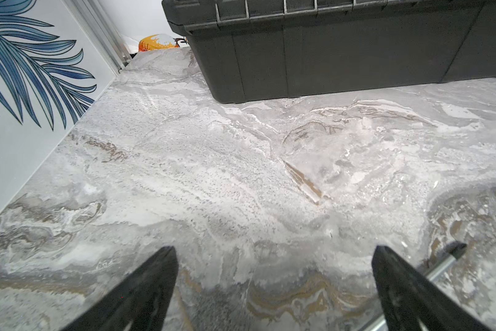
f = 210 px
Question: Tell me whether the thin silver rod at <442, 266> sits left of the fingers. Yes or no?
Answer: no

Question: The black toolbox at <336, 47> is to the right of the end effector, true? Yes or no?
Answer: yes

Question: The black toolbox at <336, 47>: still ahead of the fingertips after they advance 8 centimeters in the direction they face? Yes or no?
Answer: yes

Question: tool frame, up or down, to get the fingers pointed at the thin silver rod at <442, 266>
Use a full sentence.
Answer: To aim directly at the thin silver rod at <442, 266>, the end effector must shift, in its own frame, down.

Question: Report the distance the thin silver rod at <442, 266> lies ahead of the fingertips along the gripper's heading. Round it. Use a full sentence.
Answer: Along the gripper's pointing direction, the thin silver rod at <442, 266> lies ahead of the fingertips by 2 centimeters.

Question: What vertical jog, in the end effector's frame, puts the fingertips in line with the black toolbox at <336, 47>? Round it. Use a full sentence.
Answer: In the gripper's own frame, the vertical correction needed to align with the black toolbox at <336, 47> is 7 centimeters up.

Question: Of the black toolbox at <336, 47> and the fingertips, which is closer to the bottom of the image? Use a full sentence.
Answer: The fingertips are closer to the bottom edge than the black toolbox at <336, 47>.

